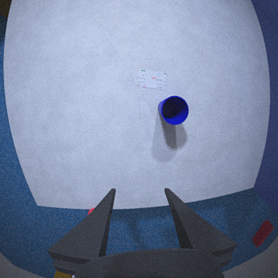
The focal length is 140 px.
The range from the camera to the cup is 39.8 centimetres.
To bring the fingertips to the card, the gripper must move 5.0 centimetres right, 16.7 centimetres up and 30.3 centimetres forward.
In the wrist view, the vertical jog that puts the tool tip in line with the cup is 7.6 centimetres up.
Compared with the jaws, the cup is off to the right.
